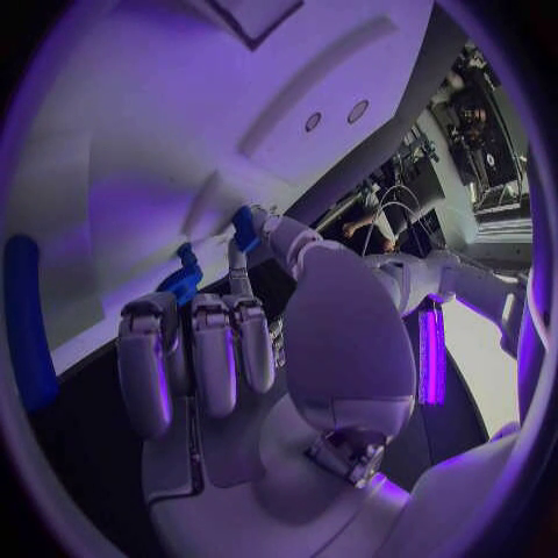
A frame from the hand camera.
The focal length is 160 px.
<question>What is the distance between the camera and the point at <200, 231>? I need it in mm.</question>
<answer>The depth is 112 mm.</answer>
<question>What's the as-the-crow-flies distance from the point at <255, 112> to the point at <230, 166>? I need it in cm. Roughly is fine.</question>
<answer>About 3 cm.</answer>
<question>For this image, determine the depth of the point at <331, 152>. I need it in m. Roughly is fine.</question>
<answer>It's 0.14 m away.</answer>
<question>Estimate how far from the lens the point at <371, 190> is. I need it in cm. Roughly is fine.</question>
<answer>The camera is 106 cm from the point at <371, 190>.</answer>
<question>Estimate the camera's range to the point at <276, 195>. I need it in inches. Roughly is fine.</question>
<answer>Roughly 6 in from the viewpoint.</answer>
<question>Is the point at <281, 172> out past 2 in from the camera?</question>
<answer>yes</answer>
